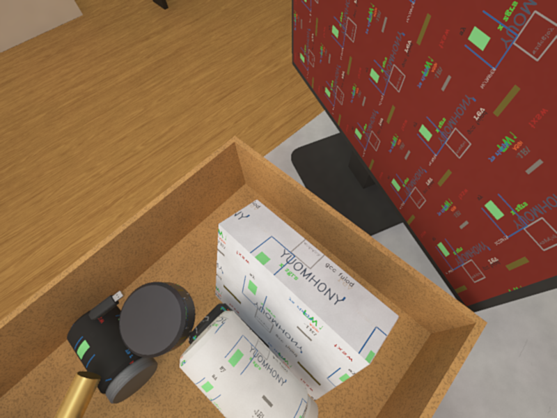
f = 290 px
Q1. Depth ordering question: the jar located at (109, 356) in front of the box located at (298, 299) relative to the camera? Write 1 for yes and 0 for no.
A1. 0

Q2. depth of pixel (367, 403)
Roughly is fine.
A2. 15 in

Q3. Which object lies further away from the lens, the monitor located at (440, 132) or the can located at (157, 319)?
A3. The can

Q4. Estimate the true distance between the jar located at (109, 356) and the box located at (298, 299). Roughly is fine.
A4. 10 in

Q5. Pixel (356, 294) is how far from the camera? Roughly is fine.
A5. 11 in

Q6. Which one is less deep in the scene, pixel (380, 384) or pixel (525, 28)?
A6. Pixel (525, 28)

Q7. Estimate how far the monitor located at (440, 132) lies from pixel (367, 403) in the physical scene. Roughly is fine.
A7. 14 in

